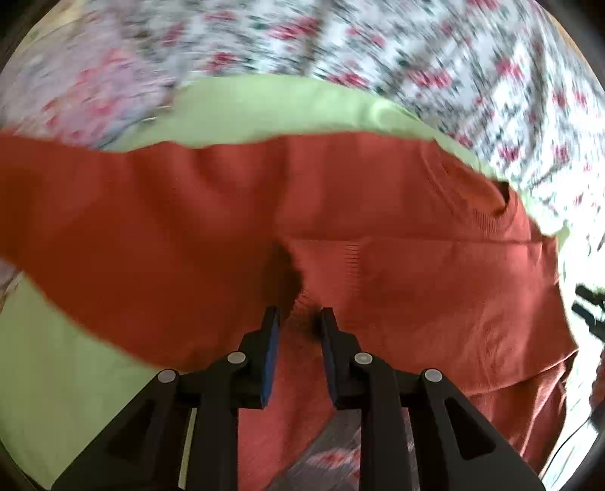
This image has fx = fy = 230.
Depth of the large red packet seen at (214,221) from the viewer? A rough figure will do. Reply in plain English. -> I can't tell, because I don't see any large red packet.
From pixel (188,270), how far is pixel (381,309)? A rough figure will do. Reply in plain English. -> Around 128 mm, point to point.
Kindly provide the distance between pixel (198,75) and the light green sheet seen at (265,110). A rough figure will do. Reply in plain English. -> About 83 mm.
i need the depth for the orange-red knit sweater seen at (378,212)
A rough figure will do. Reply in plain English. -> Roughly 172 mm.
